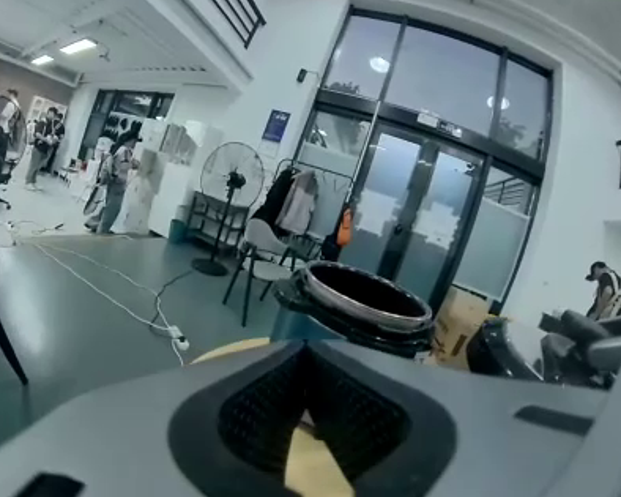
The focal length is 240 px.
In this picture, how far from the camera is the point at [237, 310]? Maybe 199.7 centimeters.
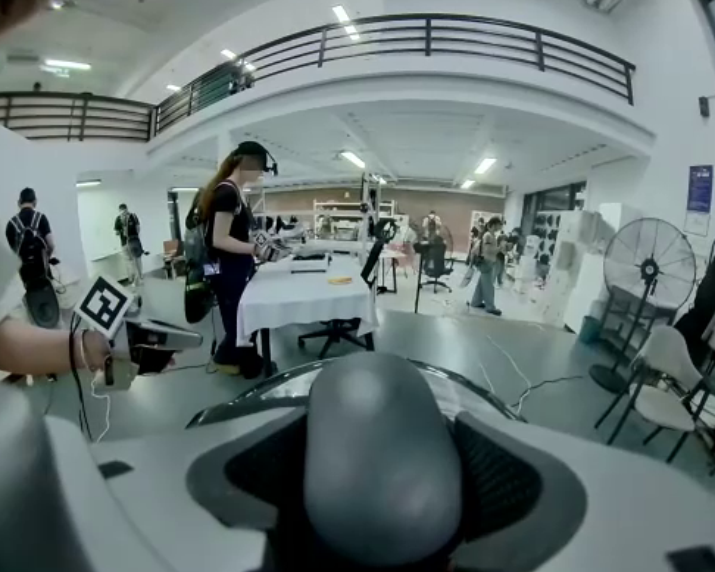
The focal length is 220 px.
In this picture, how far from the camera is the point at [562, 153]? Maybe 257.5 centimeters.
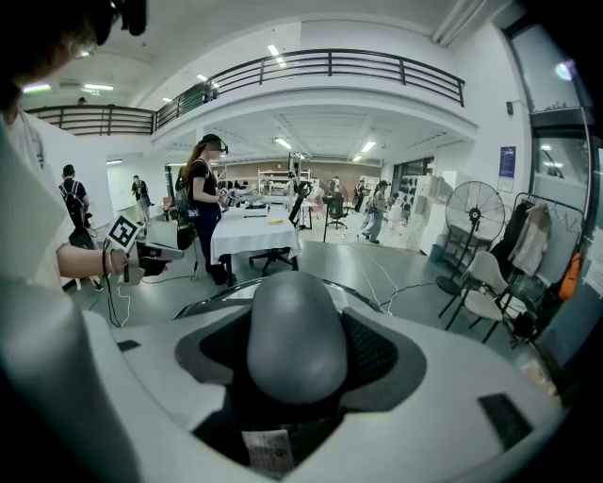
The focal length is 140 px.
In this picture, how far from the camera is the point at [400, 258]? Maybe 219.1 centimeters.
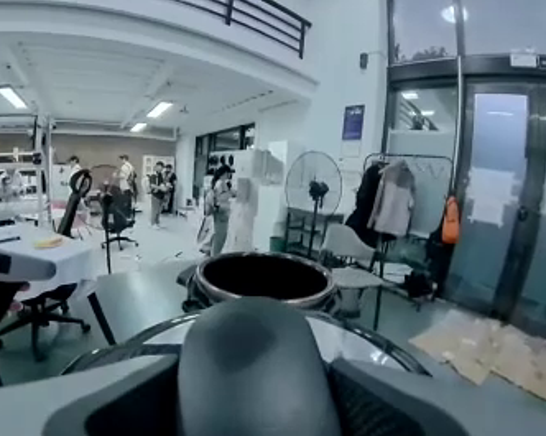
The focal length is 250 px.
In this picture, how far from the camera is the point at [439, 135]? Maybe 256.8 centimeters.
